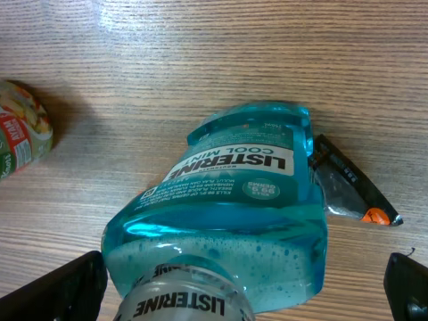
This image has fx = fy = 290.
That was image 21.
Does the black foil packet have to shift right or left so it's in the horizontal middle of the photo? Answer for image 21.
left

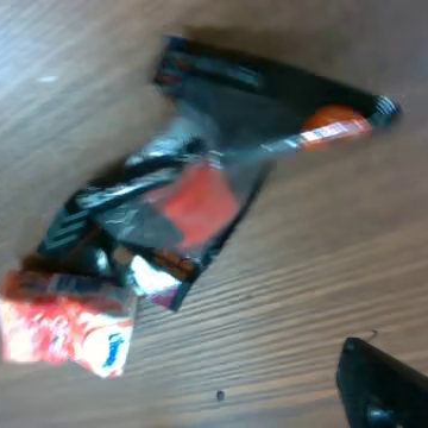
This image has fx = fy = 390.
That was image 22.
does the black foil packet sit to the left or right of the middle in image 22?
left

